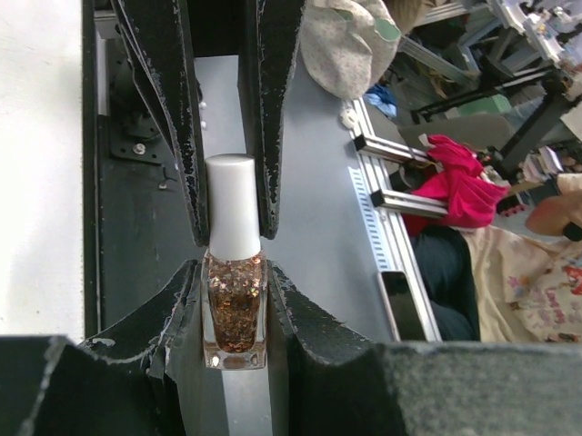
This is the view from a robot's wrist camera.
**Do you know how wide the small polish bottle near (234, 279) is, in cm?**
It measures about 2.0cm.

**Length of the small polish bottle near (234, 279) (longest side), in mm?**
I'd guess 71mm.

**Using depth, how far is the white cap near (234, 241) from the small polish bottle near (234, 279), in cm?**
My estimate is 1.2cm.

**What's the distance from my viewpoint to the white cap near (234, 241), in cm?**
About 12.3cm from the camera.

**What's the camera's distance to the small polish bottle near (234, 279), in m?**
Maybe 0.122m.

